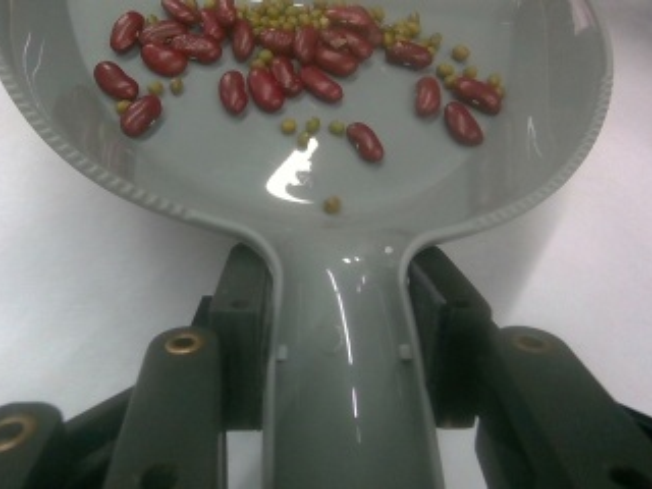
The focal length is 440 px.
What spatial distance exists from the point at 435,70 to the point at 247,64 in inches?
2.58

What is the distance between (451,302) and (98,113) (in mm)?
102

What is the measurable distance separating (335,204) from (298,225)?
15 millimetres

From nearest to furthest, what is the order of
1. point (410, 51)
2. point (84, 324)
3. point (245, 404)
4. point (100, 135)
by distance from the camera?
point (245, 404)
point (100, 135)
point (84, 324)
point (410, 51)

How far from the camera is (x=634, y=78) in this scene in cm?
24.0

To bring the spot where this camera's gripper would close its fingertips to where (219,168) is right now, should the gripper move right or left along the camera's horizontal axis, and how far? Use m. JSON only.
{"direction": "left", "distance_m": 0.028}

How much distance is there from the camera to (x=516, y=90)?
0.157m

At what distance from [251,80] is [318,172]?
38 mm

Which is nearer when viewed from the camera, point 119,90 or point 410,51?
point 119,90

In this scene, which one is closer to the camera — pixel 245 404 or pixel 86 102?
pixel 245 404

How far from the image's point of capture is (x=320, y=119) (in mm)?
133

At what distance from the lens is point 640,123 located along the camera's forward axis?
0.723 feet

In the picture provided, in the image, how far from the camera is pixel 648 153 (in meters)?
0.209

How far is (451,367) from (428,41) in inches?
5.13

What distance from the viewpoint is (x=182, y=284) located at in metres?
0.140

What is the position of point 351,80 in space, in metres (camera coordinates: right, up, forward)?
(0.008, 0.054, 0.147)

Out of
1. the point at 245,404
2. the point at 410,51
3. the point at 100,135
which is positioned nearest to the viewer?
the point at 245,404

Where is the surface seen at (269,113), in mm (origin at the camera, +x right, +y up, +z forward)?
(-17, 39, 129)

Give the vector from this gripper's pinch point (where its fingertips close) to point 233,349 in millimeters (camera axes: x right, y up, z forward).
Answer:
(-15, -9, -43)

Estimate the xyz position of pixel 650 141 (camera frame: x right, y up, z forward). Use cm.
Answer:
(14.8, 4.7, 21.4)

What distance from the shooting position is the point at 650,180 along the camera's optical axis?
0.200 meters

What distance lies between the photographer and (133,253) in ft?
0.468

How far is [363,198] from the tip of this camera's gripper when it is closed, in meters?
0.022

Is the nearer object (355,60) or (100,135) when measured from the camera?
(100,135)

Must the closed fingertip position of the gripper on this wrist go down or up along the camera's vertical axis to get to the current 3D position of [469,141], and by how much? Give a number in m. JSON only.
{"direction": "up", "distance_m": 0.038}

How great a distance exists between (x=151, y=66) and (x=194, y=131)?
29 millimetres

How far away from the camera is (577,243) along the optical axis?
0.174 metres
